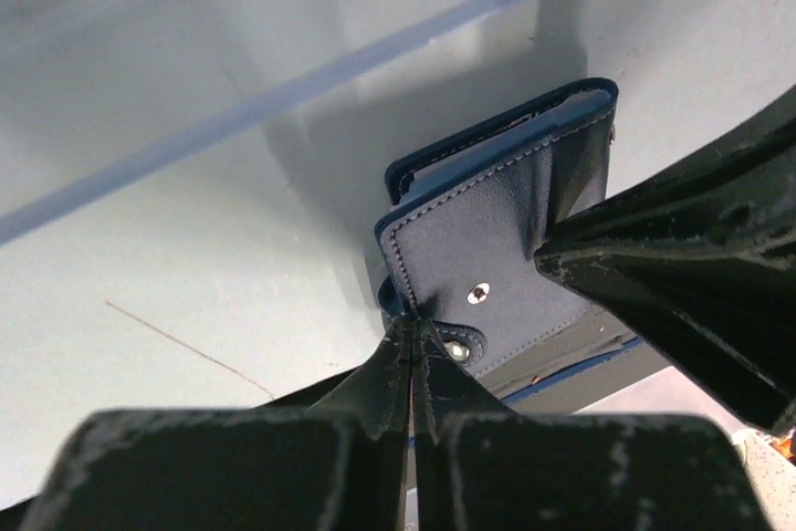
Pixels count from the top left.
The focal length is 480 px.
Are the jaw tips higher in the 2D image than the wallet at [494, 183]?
No

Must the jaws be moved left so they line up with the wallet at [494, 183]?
No

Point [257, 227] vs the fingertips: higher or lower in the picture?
Higher

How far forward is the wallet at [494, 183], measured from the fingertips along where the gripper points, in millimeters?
About 20 millimeters

